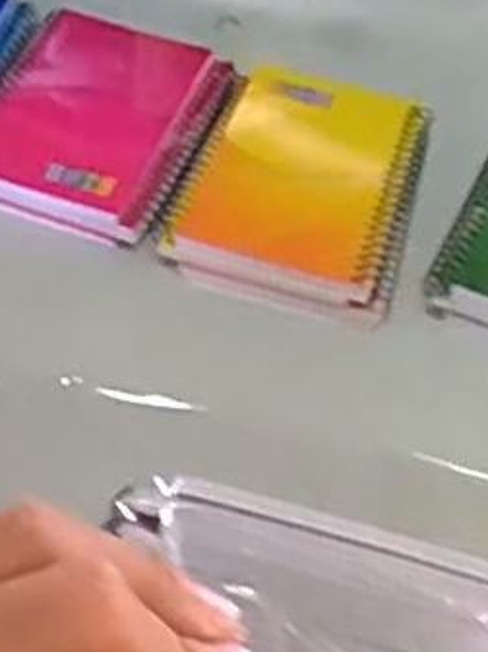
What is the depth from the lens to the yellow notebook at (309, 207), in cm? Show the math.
Edge pixels: (192, 165), (410, 217)
True size across the view: about 9.8 cm
Size in pixels = sqrt((410 - 192)^2 + (217 - 165)^2) = 224 px
Focal length: about 1110 px
Distance = focal length * true size / size in pixels = 1110 * 9.8 / 224 = 48.6 cm
